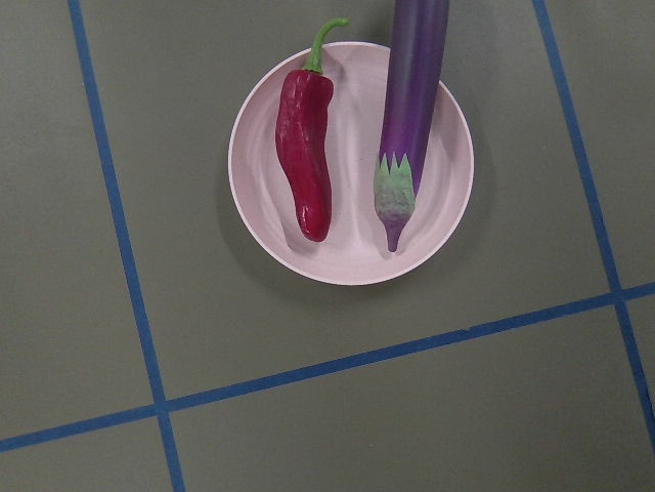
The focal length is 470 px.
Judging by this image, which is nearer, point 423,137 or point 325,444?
point 423,137

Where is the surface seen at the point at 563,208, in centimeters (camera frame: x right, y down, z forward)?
(20.5, -3.4, 41.2)

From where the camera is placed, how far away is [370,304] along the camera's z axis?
1.340 ft

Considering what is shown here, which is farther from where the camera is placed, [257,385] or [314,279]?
[257,385]

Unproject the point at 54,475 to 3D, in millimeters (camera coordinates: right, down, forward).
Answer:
(-232, 193, 402)

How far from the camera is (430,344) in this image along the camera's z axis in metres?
0.407

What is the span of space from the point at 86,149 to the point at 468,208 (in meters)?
0.337

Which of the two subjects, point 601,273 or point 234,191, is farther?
point 601,273

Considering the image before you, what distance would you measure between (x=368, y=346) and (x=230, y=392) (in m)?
0.124

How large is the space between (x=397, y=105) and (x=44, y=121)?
307mm

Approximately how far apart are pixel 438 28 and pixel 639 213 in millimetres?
238

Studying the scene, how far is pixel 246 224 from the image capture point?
1.250 feet

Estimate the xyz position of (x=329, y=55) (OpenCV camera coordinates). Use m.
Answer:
(0.001, -0.160, 0.396)

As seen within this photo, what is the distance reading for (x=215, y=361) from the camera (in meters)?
0.406

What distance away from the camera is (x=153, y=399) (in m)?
0.405

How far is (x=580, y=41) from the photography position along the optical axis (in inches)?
16.48

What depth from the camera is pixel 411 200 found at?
0.373 meters

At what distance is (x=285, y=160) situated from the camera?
1.241ft

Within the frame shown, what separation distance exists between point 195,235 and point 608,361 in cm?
37.1

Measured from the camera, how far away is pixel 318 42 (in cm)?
38.1

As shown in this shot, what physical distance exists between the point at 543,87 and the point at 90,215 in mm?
412
